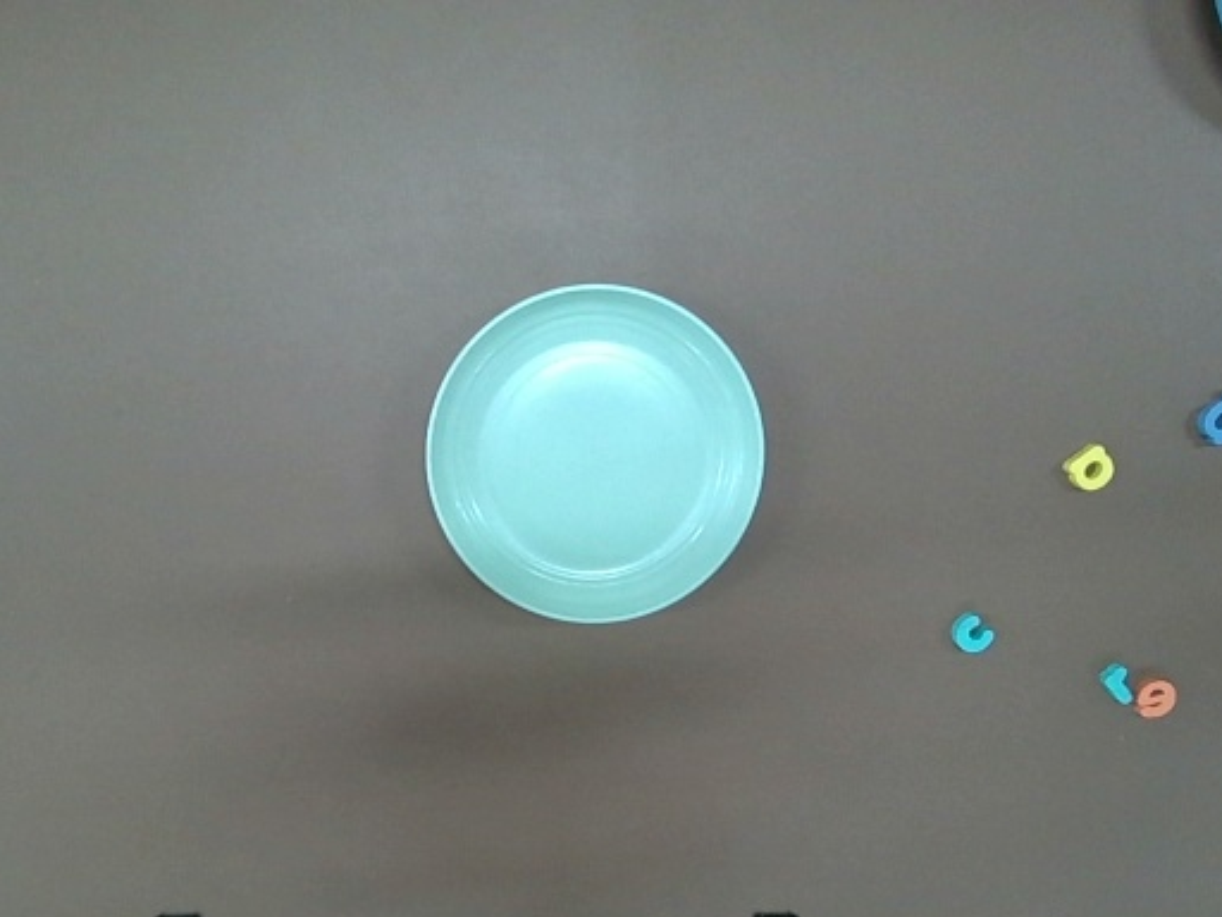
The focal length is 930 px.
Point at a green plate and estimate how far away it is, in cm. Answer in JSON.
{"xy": [593, 435], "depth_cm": 55.7}
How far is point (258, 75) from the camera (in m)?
0.514
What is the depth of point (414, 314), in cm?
54.4
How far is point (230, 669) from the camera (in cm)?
58.7
